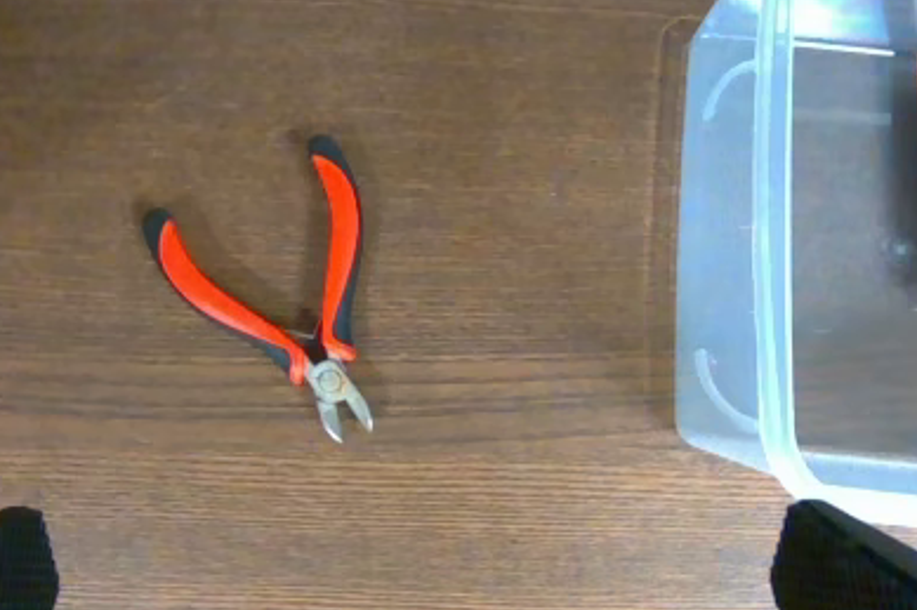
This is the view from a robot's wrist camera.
**What lateral correction lines the TCP up with the orange pliers @ column 314, row 354?
Options: right: 3.8 centimeters | left: 3.8 centimeters**
left: 3.8 centimeters

**The orange pliers @ column 314, row 354 — how far ahead of the fingertips along the approach axis?
Options: 34.4 centimeters | 72.5 centimeters | 16.4 centimeters**
16.4 centimeters

